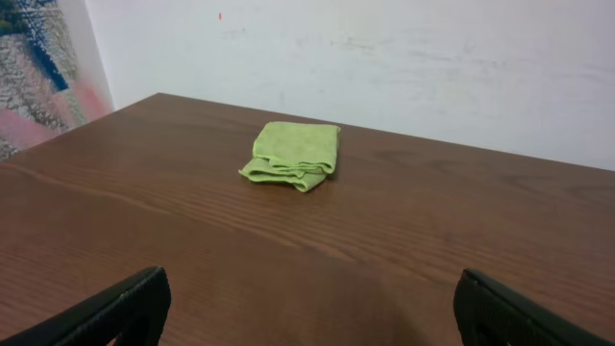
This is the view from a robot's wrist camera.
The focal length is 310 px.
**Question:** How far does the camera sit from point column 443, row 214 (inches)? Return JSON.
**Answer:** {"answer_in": 15.8}

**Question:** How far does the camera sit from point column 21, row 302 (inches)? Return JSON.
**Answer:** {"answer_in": 10.4}

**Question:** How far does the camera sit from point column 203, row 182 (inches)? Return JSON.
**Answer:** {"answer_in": 16.9}

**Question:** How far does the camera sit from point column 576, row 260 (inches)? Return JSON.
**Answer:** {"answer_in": 13.6}

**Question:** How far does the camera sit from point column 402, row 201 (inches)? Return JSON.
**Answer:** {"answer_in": 16.5}

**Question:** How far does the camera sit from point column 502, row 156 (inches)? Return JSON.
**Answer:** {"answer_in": 21.7}

